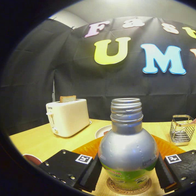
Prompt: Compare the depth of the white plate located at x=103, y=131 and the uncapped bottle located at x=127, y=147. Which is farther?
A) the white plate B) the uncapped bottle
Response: A

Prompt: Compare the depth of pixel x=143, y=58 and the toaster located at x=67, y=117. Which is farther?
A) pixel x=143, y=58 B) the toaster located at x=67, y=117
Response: A

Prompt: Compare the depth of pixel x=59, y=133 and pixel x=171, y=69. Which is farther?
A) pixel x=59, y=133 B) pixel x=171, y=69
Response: B

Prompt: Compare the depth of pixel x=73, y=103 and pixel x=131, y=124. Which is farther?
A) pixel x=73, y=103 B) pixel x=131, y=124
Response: A

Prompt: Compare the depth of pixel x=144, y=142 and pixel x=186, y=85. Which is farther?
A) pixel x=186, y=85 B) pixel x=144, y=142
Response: A

